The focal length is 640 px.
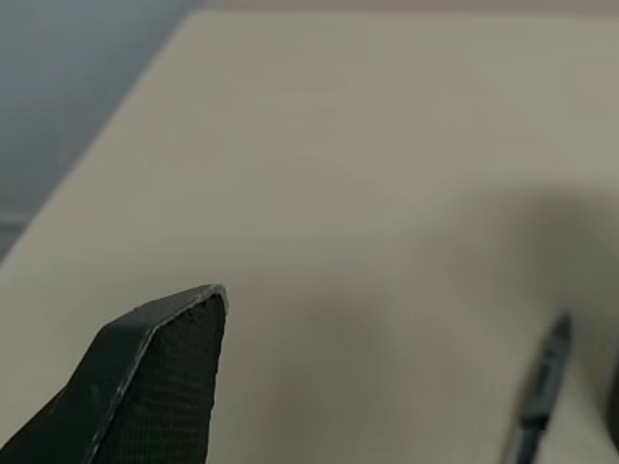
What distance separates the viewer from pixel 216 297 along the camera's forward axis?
10.3cm

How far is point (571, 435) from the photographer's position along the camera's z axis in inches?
8.64

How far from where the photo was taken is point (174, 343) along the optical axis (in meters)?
0.082

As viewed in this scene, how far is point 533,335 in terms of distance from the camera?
9.72 inches

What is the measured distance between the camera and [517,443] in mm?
220

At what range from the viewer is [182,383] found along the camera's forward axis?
0.084m

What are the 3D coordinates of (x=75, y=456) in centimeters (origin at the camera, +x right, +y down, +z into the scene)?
(-2.2, 2.1, 6.1)

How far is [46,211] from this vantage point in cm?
36.3

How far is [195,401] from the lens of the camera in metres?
0.090

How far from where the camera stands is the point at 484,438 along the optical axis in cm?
22.4
